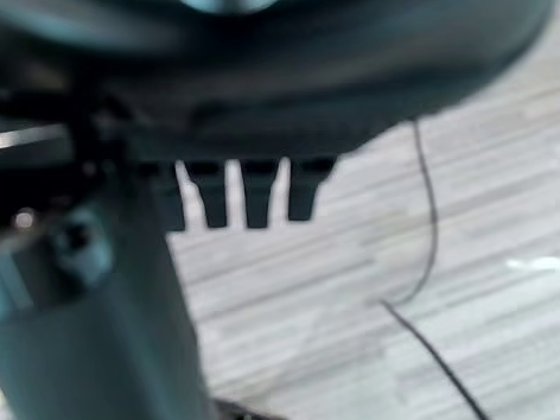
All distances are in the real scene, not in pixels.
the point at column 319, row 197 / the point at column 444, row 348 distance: 14.4 inches
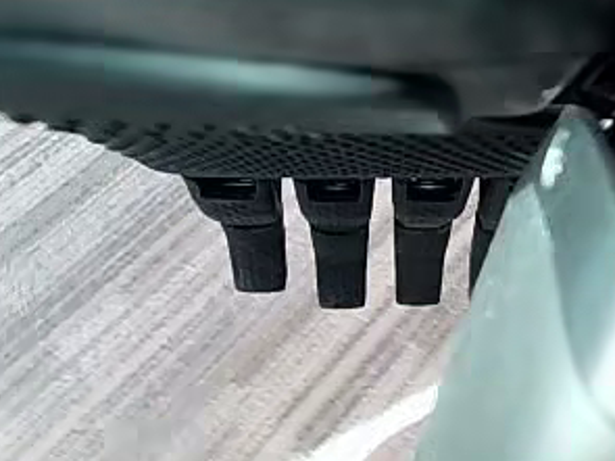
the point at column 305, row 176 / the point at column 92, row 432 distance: 22.5 inches
